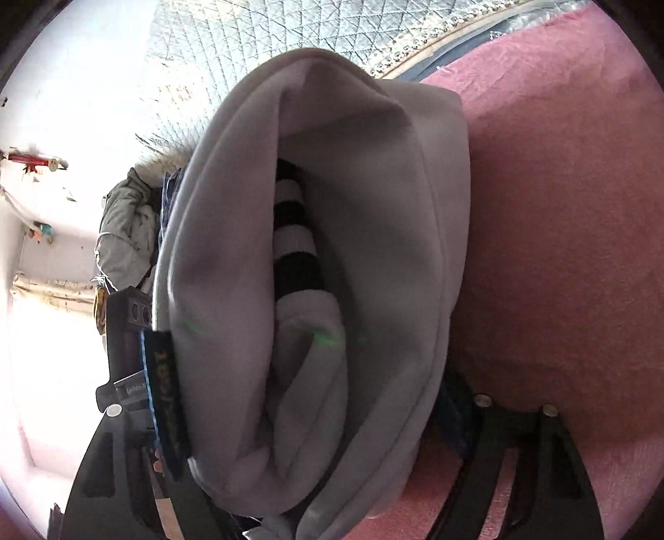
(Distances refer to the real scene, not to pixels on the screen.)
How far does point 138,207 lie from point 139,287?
272 mm

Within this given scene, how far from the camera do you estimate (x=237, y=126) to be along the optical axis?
0.059 meters

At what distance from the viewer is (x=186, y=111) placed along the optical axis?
0.369 metres

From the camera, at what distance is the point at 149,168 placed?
58.2 centimetres

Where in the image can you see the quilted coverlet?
[249,42]

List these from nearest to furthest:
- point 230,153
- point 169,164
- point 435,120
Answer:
point 230,153, point 435,120, point 169,164

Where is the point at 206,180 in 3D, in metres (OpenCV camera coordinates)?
(-0.035, -0.028, 0.060)

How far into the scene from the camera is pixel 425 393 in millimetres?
71

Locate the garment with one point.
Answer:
[373,249]

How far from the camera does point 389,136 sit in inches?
3.10

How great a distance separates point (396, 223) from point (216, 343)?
6.6 centimetres

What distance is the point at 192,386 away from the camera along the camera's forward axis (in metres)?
0.063

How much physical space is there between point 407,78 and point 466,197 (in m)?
0.190

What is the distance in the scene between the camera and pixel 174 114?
0.380 m

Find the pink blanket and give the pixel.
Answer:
(560, 208)

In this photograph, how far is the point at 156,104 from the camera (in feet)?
1.146

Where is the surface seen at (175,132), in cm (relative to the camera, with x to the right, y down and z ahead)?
(-36.4, -34.4, 43.1)

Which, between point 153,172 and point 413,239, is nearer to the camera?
point 413,239

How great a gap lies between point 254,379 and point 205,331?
2.1 centimetres

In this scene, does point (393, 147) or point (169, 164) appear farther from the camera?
point (169, 164)
